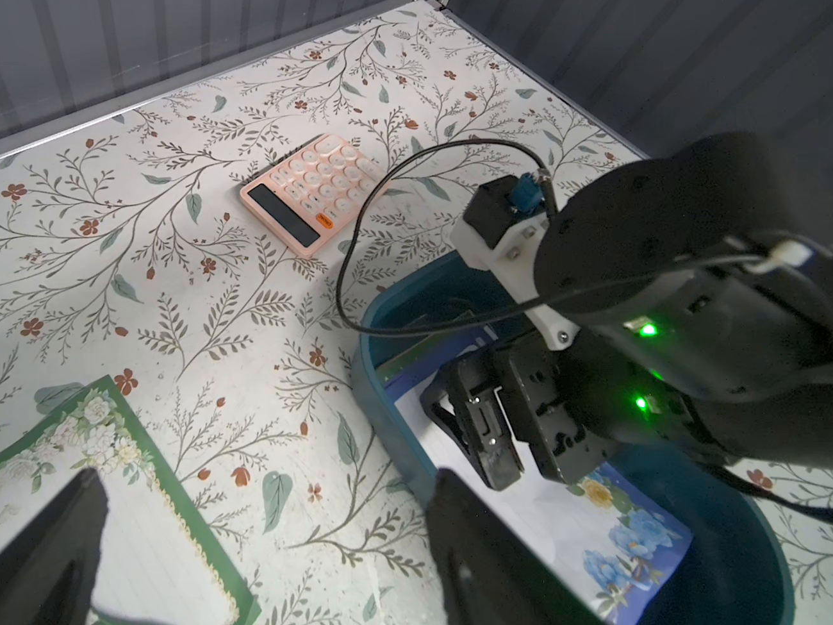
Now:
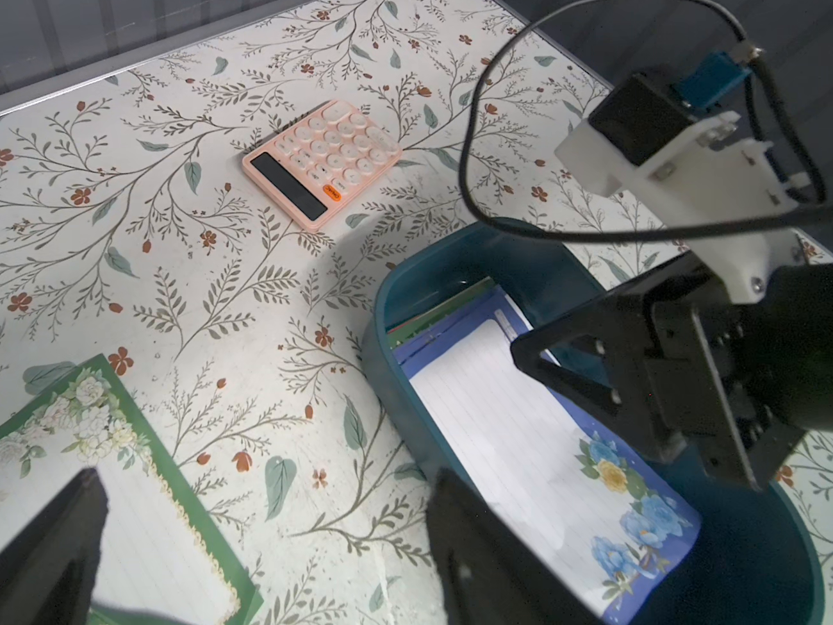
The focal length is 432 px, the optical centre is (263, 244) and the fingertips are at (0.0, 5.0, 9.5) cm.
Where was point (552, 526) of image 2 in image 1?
[542, 542]
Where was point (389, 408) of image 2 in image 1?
[377, 428]
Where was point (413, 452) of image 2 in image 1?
[401, 470]
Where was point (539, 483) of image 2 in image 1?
[525, 501]
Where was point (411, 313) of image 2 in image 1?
[399, 334]
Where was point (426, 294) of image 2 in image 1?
[415, 317]
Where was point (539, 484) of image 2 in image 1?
[525, 502]
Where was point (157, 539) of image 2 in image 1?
[160, 551]
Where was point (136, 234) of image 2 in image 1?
[141, 262]
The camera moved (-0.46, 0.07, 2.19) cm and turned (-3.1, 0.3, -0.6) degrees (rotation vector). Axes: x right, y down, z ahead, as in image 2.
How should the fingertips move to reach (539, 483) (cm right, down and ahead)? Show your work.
Same point in image 1: (525, 501)
Lens distortion: small
Without the rotation = (525, 501) rotated by (3.1, -0.3, 0.6) degrees = (512, 472)
Disparity in x = 512 - 539 = -27 px
Pixels from centre = 512 - 263 = 249 px
Depth = (focal length × move right - pixels from centre × move ahead) / disparity = (432 × (-0.46) - 249 × 2.19) / (-27) = (-198.72 - 545.31) / (-27) = -744.03 / (-27) = 27.6 cm
Right of the camera ≈ 17.6 cm
Down from the camera ≈ 14.3 cm
From the fingertips = (right, down, depth) - fingertips = (17.6, 14.3, 27.6) - (0.0, 5.0, 9.5) = (17.6, 9.3, 18.1) cm
Would the fingertips close on that exact spot? no
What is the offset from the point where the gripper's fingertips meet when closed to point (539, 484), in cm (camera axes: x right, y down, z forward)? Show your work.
Same point in image 1: (525, 502)
Lens distortion: small
Without the rotation = (525, 502) rotated by (3.1, -0.3, 0.6) degrees = (512, 473)
Disparity in x = 512 - 539 = -27 px
Pixels from centre = 512 - 263 = 249 px
Depth = (focal length × move right - pixels from centre × move ahead) / disparity = (432 × (-0.46) - 249 × 2.19) / (-27) = (-198.72 - 545.31) / (-27) = -744.03 / (-27) = 27.6 cm
Right of the camera ≈ 17.7 cm
Down from the camera ≈ 14.4 cm
From the fingertips = (right, down, depth) - fingertips = (17.7, 14.4, 27.6) - (0.0, 5.0, 9.5) = (17.7, 9.4, 18.1) cm
Would the fingertips close on that exact spot? no
